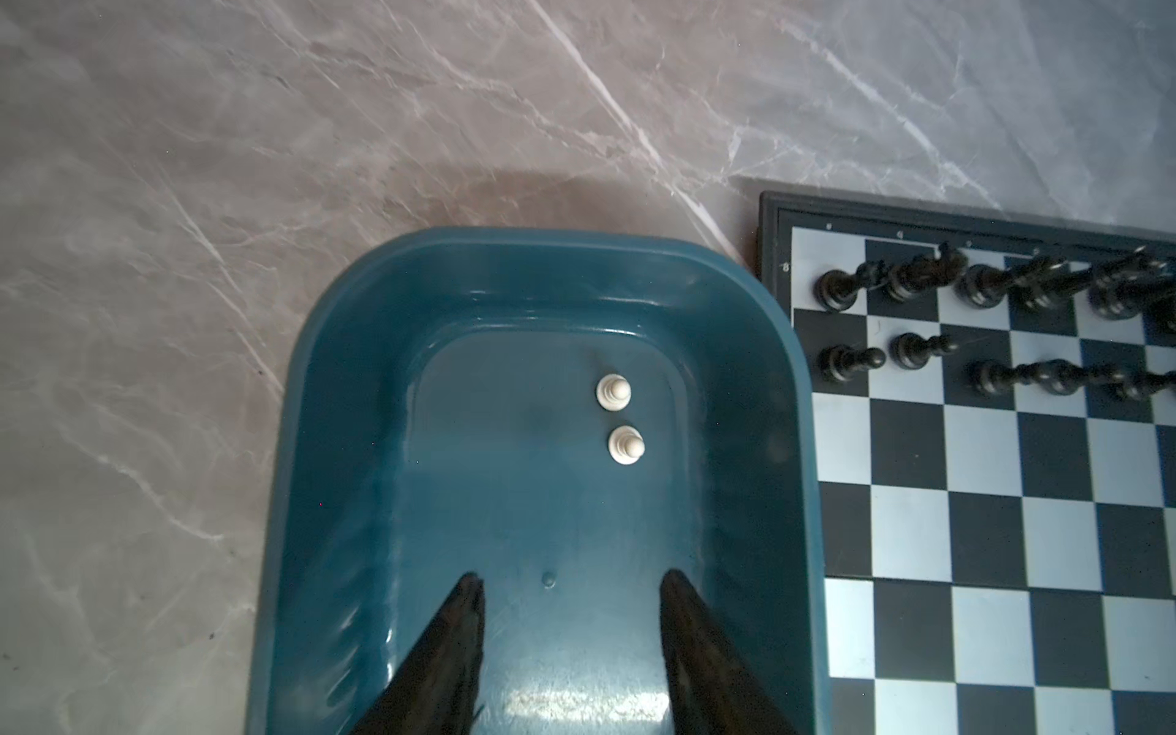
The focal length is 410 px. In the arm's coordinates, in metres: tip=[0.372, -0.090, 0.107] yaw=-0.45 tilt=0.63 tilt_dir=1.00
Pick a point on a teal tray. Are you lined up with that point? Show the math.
Teal tray: at (330, 446)
Going straight down, the gripper lands at: (551, 517)
Offset right in the image ≈ -0.076 m
Offset up in the image ≈ 0.032 m
Image right, in the arm's axes = (cos(yaw), sin(yaw)) = (cos(-0.45), sin(-0.45)) = (0.900, -0.435)
Image up, in the arm's axes = (-sin(yaw), cos(yaw)) = (0.435, 0.900)
Move = offset right × image right + offset up × image up = -0.076 × (0.900, -0.435) + 0.032 × (0.435, 0.900) = (-0.054, 0.062) m
Goal = tip + move = (0.372, -0.090) + (-0.054, 0.062) = (0.318, -0.028) m
Length of the move = √((-0.054)² + 0.062²) = 0.082 m
Lined up (within 0.02 m)? 0.082 ≥ 0.02, so no
